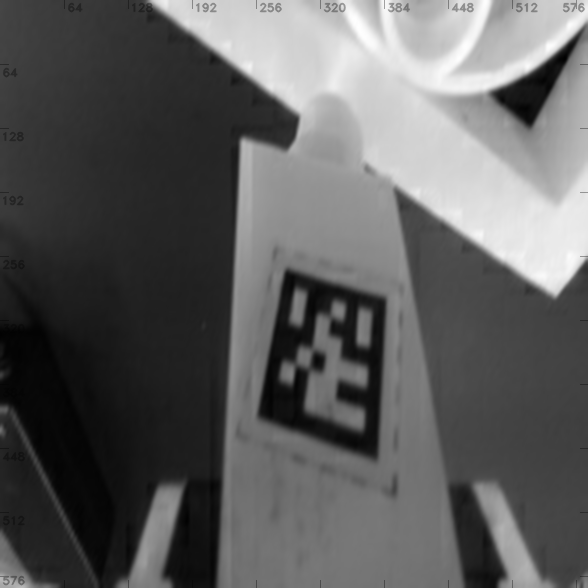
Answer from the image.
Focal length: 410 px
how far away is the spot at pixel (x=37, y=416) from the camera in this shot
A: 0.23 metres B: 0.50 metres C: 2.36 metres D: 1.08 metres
A

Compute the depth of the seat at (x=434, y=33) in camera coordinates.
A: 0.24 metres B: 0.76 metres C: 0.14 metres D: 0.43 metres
C

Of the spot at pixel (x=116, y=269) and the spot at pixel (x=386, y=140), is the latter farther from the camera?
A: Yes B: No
B

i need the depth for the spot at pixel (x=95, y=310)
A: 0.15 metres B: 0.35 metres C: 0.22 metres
C

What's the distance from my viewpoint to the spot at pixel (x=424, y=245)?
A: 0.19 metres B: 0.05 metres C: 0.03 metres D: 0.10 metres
A

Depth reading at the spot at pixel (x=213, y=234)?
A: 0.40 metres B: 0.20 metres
B

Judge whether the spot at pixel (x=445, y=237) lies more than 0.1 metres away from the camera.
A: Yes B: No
A

